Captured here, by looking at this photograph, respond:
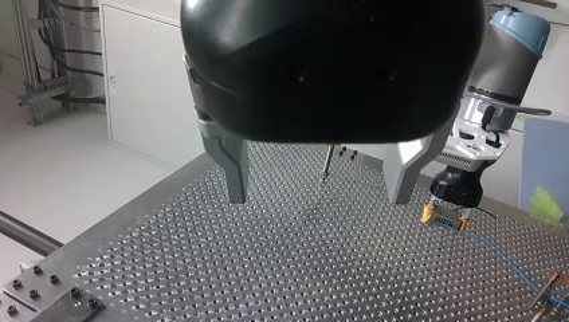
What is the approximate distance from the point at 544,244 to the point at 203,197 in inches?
27.02

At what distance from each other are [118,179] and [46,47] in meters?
0.963

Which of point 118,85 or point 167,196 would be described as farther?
point 118,85

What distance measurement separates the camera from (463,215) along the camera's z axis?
2.100ft

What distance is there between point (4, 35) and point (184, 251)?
225.0 centimetres

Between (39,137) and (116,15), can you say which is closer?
(116,15)

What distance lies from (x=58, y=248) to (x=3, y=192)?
1.363 meters

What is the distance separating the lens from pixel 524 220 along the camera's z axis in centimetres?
89.1

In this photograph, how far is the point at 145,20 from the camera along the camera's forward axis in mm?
1638

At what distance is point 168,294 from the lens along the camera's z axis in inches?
22.12

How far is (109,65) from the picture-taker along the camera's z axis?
182.9 cm

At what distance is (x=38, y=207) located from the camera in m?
1.666

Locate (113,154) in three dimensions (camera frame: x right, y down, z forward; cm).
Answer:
(-88.7, -9.5, 206.6)

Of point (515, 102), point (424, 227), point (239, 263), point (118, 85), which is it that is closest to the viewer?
point (515, 102)

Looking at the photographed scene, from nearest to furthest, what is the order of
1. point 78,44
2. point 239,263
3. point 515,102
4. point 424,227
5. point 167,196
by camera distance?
point 515,102 < point 239,263 < point 167,196 < point 424,227 < point 78,44

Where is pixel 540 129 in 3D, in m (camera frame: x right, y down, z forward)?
(0.717, -0.126, 1.168)

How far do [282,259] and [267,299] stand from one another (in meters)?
0.087

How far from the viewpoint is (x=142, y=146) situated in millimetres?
1983

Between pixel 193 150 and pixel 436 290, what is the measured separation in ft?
4.605

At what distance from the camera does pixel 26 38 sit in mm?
2055

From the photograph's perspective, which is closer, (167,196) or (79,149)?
(167,196)

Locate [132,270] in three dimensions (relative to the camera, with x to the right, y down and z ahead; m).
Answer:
(-0.225, 0.139, 0.587)

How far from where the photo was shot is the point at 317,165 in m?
0.934
